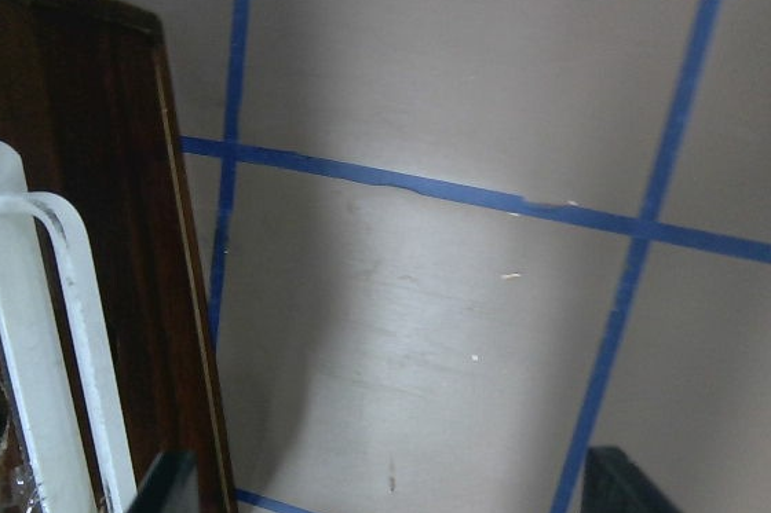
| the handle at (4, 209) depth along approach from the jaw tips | 95 millimetres |
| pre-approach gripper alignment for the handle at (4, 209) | left: 141 millimetres and up: 57 millimetres |
